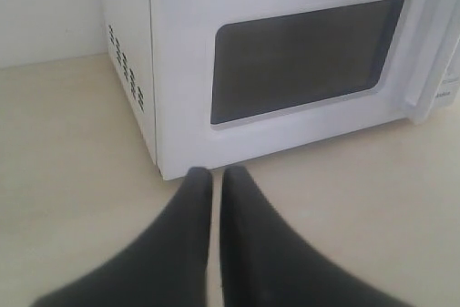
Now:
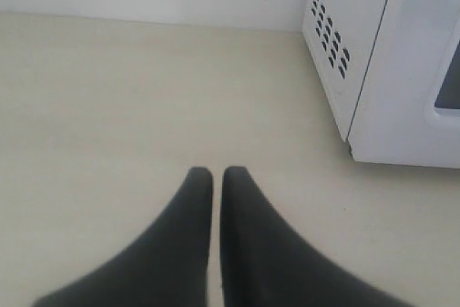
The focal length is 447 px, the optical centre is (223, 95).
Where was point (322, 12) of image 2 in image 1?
[117, 45]
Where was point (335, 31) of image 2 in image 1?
[130, 68]
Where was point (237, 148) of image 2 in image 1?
[65, 195]
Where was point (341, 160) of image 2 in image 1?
[157, 178]
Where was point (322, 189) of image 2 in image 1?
[144, 212]
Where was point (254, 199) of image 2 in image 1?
on the gripper
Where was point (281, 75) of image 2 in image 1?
[96, 104]
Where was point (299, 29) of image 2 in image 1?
[105, 50]
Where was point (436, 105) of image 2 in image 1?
[212, 123]
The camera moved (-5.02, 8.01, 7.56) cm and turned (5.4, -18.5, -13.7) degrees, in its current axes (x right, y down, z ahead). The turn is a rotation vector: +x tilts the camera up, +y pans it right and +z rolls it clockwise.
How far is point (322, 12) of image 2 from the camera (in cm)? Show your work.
Match in image 1: (117, 45)
Lens distortion: small
Without the rotation = (117, 45) rotated by (-5.4, 18.5, 13.7) degrees = (272, 82)
Disparity in y = 82 − 12 = 70 px
Pixels from centre = 82 − 95 = -13 px
Depth = (focal length × move down − pixels from centre × move ahead) ÷ disparity = (447 × 8.01 − (-13) × 7.56) ÷ 70 = (3580.47 − (-98.28)) ÷ 70 = 3678.75 ÷ 70 = 52.6 cm
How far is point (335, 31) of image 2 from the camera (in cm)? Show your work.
Match in image 1: (130, 68)
Lens distortion: small
Without the rotation = (130, 68) rotated by (-5.4, 18.5, 13.7) degrees = (279, 106)
Disparity in y = 106 − 31 = 75 px
Pixels from centre = 106 − 95 = 11 px
Depth = (focal length × move down − pixels from centre × move ahead) ÷ disparity = (447 × 8.01 − 11 × 7.56) ÷ 75 = (3580.47 − 83.16) ÷ 75 = 3497.31 ÷ 75 = 46.6 cm
